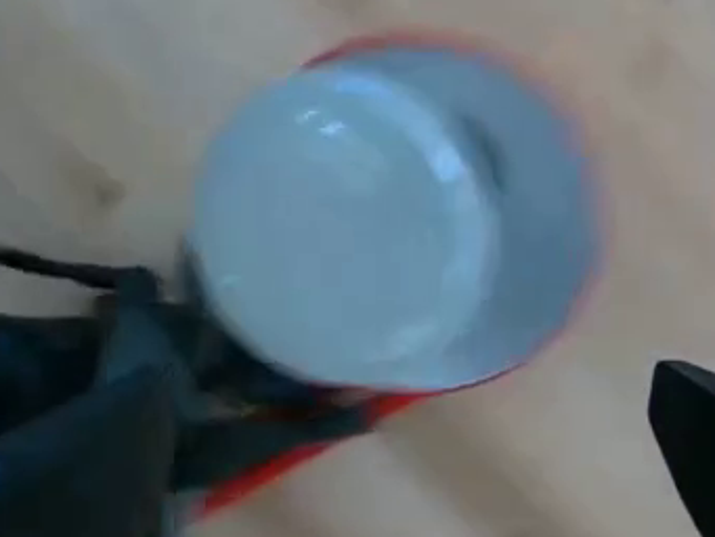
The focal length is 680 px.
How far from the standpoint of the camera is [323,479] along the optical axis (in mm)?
360

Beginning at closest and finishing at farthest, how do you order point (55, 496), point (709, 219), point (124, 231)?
point (55, 496), point (709, 219), point (124, 231)

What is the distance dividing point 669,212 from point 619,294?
47 millimetres

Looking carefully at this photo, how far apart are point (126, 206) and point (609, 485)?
0.292 meters

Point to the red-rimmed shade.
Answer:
(542, 208)

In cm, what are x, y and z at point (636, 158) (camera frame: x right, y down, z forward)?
(13.8, -5.5, 33.8)

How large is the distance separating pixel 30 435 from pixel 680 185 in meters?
0.330

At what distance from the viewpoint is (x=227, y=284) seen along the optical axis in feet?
0.654

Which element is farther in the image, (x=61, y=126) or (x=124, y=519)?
(x=61, y=126)

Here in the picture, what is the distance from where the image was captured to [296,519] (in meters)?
0.362

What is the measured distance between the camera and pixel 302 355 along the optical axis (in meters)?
0.197

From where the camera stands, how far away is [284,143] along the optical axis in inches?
7.69

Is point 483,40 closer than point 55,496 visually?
No

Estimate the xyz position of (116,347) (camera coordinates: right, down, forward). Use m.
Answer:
(-0.083, 0.027, 0.233)

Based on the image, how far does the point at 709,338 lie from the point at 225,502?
264mm

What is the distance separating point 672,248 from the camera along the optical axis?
33.7 cm

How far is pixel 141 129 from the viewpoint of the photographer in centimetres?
36.8

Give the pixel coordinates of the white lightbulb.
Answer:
(340, 238)

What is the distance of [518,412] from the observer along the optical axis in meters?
0.347
